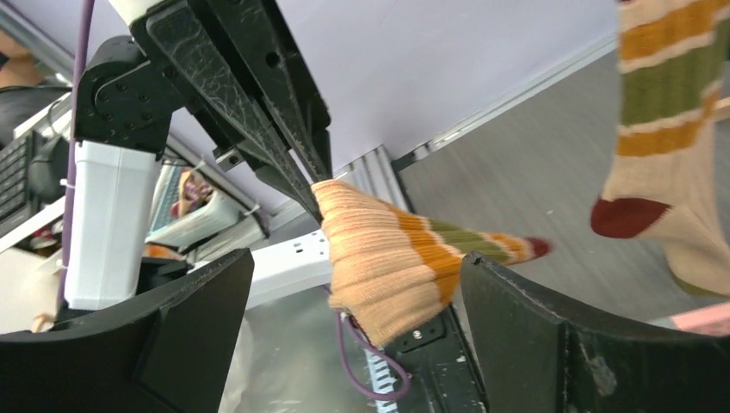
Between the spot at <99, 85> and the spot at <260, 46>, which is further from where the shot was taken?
spot at <99, 85>

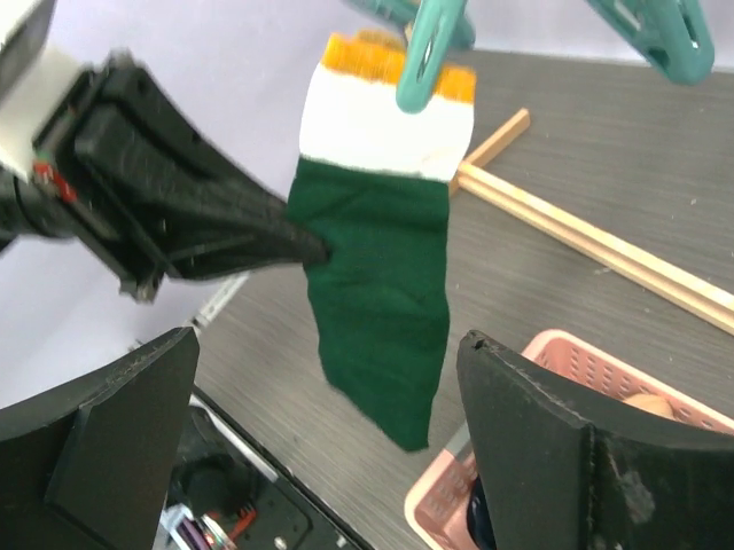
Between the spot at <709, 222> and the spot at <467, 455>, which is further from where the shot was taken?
spot at <709, 222>

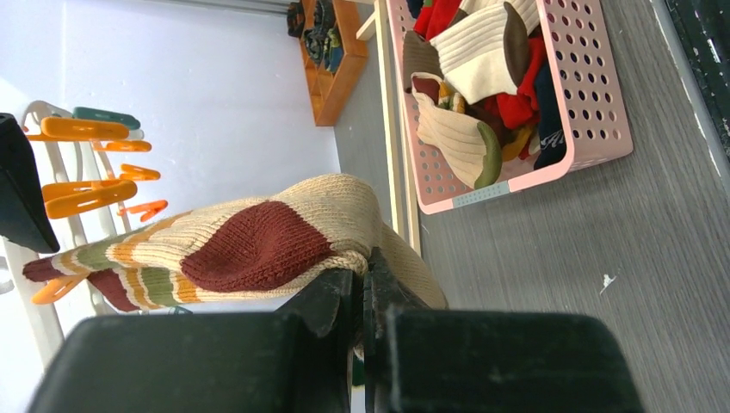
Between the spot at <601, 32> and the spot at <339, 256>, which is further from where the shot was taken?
spot at <601, 32>

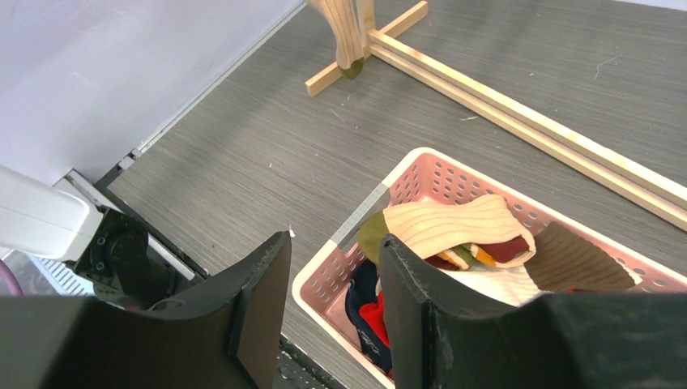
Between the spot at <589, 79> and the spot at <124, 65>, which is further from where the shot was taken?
spot at <124, 65>

